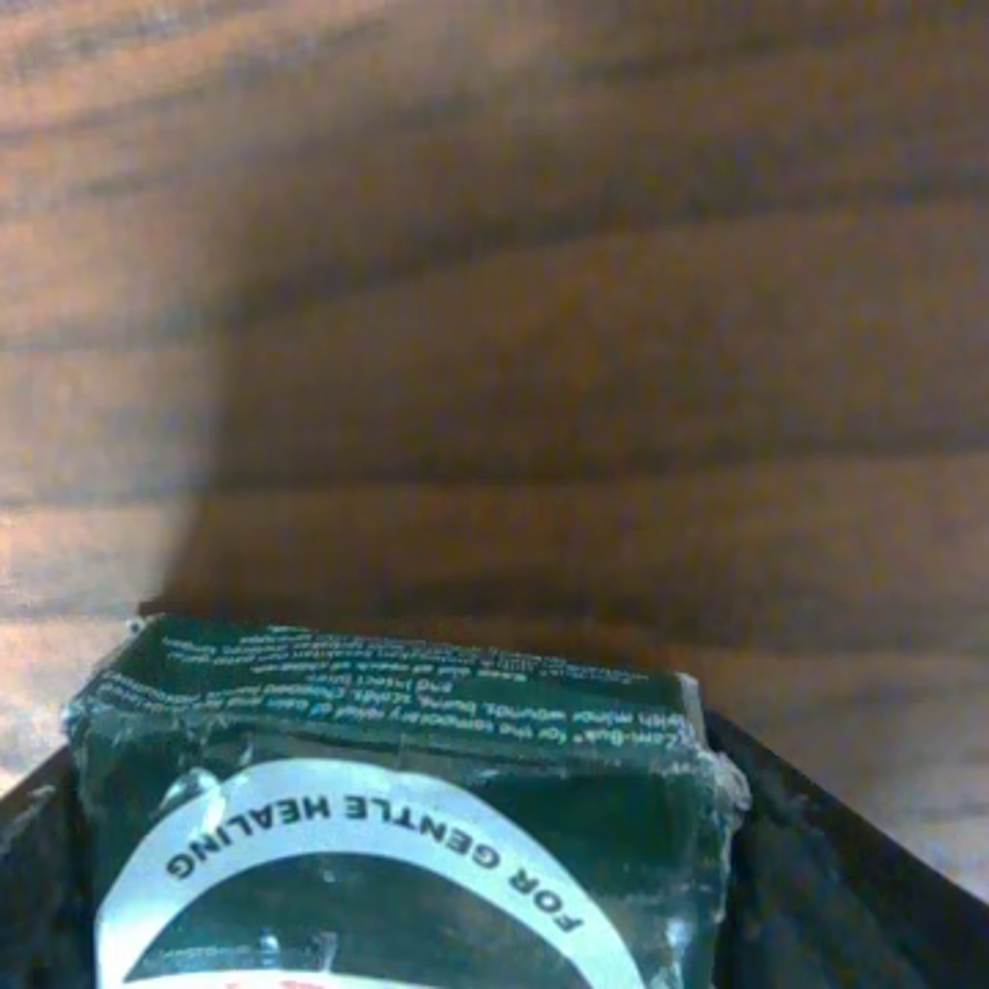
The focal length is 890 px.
Say the move that gets the fingers lined up with the dark green Zam-Buk packet at pixel (x=418, y=814).
right by 0.004 metres / up by 0.015 metres

